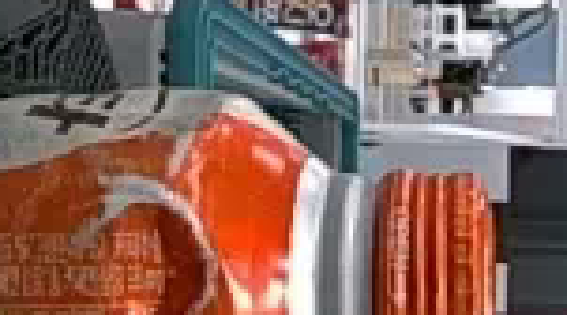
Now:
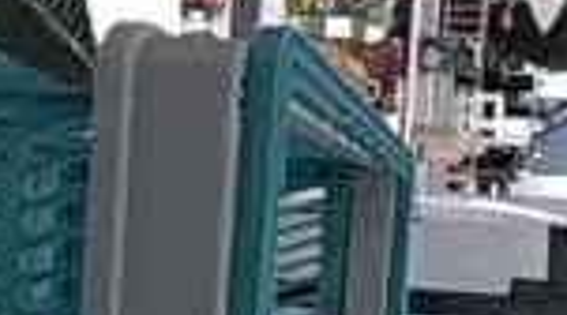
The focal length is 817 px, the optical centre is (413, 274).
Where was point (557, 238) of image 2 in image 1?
[516, 159]
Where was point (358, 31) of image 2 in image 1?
out of view
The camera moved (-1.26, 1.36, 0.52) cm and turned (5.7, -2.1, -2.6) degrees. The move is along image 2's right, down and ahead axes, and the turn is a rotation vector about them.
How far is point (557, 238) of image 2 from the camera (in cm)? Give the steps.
Same point in image 1: (516, 159)
Lens distortion: small
Without the rotation = (516, 159) rotated by (-5.7, 2.1, 2.6) degrees = (549, 246)
Shift in x = 549 − 557 = -8 px, too small to triangulate
Depth by eye ≈ 156.4 cm
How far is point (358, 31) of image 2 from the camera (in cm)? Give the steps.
Same point in image 1: out of view, so can't triangulate
Depth by eye ≈ 165.5 cm
